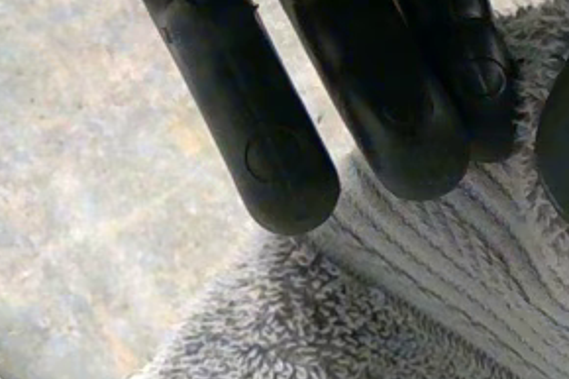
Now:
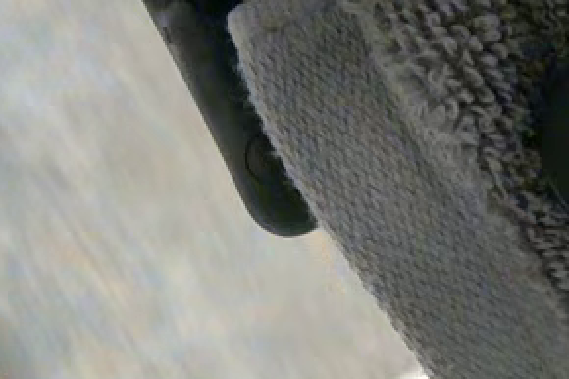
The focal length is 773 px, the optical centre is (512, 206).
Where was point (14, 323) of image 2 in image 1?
out of view
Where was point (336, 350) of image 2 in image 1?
[220, 245]
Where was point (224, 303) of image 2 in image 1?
[111, 207]
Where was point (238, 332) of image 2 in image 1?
[127, 233]
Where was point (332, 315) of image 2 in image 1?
[212, 213]
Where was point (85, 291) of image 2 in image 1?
out of view
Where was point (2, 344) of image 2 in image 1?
out of view
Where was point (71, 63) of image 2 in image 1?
out of view
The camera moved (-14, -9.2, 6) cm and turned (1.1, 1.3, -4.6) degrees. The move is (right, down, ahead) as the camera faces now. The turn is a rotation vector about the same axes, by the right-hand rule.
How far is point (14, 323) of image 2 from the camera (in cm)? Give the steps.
Match in image 1: out of view, so can't triangulate
Depth by eye ~ 56.9 cm
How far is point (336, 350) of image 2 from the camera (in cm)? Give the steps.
Match in image 1: (220, 245)
Lens distortion: small
Corrected for the turn = (220, 245) rotated by (-1.1, -1.3, 4.6) degrees = (197, 236)
Shift in x = 197 - 336 = -139 px
Pixels from centre = 197 - 512 = -315 px
Depth = (focal length * move right - pixels from centre * move ahead) / shift = (773 * (-14) - (-315) * 6) / (-139) = (-10822 - (-1890)) / (-139) = -8932 / (-139) = 64.3 cm
